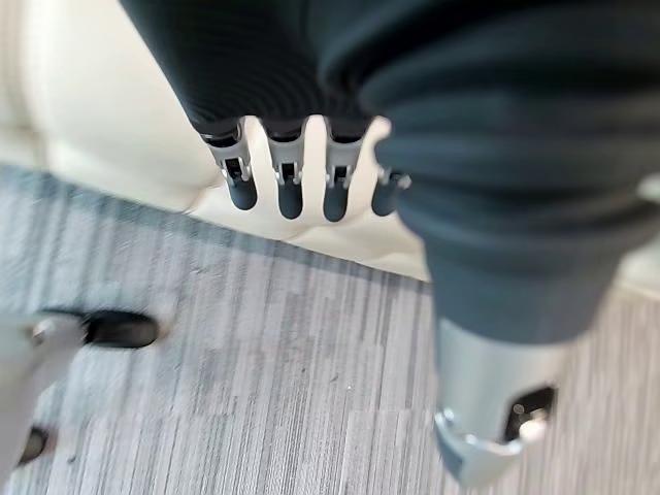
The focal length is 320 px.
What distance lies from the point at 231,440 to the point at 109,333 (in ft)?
1.040

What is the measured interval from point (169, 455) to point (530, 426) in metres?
0.713

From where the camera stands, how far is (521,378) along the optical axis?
0.209ft

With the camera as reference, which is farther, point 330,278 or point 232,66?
point 330,278

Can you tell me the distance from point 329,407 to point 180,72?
2.653 ft

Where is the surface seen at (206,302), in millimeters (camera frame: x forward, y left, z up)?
(635, 253, -73)

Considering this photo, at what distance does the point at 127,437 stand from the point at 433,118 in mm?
722

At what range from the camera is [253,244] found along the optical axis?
68.1 cm

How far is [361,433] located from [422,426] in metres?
0.231

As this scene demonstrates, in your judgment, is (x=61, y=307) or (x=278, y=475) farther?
(x=278, y=475)

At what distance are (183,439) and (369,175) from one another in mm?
592

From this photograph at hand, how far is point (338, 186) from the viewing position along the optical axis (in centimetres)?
16.9

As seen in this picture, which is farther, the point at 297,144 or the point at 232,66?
the point at 297,144

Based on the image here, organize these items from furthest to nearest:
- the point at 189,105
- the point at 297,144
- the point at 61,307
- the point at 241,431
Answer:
the point at 241,431, the point at 61,307, the point at 297,144, the point at 189,105

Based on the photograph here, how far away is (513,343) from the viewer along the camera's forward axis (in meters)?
0.060

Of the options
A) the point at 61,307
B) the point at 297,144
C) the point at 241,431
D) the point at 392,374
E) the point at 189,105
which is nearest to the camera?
the point at 189,105

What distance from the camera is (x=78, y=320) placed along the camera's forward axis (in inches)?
21.03

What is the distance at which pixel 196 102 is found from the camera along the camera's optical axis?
8.0 centimetres

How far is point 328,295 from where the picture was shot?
77.9 cm

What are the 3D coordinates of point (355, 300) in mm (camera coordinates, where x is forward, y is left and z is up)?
(824, -50, -90)

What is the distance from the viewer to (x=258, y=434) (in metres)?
0.688

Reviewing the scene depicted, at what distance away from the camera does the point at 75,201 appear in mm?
536

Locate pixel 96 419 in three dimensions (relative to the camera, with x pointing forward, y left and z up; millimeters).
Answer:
(549, 405, -260)
